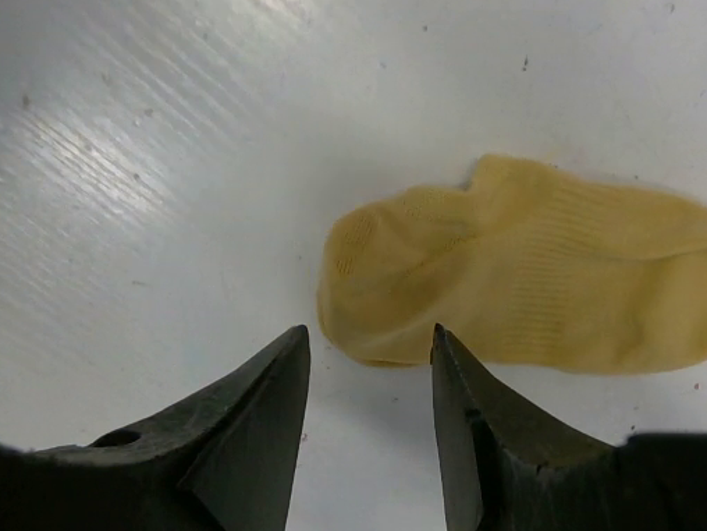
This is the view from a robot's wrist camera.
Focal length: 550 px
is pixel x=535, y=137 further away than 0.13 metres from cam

yep

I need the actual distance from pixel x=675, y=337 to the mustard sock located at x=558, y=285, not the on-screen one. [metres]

0.05 metres

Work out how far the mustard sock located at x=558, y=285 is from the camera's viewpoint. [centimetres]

18 centimetres

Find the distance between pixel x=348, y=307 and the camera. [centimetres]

18 centimetres

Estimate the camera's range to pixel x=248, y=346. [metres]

0.19 metres

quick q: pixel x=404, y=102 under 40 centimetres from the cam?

yep

